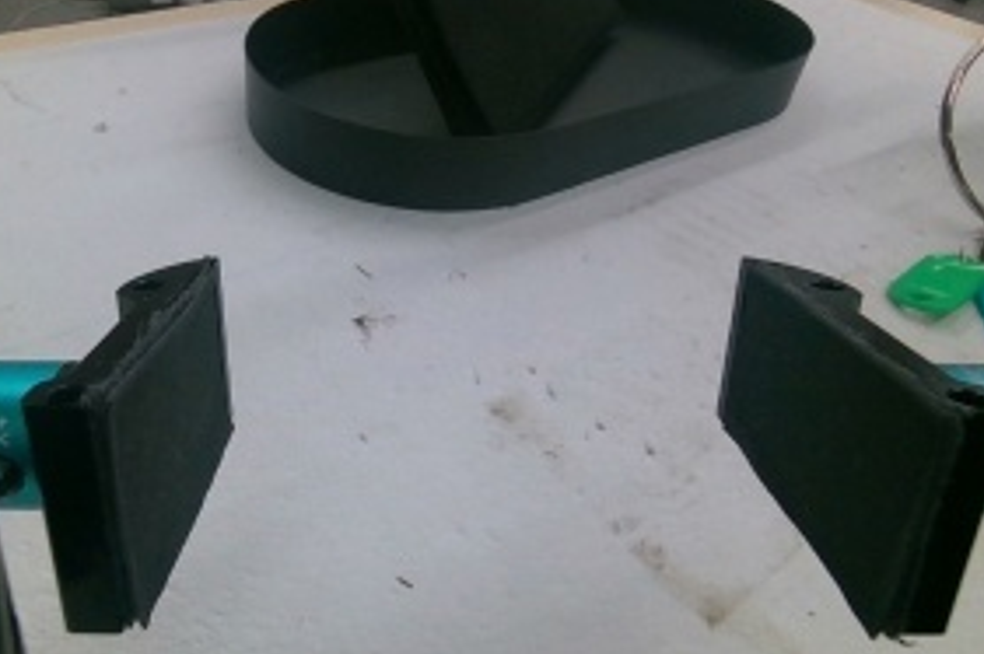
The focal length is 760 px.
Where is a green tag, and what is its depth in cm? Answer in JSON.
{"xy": [943, 281], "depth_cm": 26.1}
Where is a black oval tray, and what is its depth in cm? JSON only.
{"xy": [362, 145], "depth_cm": 26.5}
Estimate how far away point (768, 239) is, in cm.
28.3
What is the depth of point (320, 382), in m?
0.209
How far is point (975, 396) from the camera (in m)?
0.069
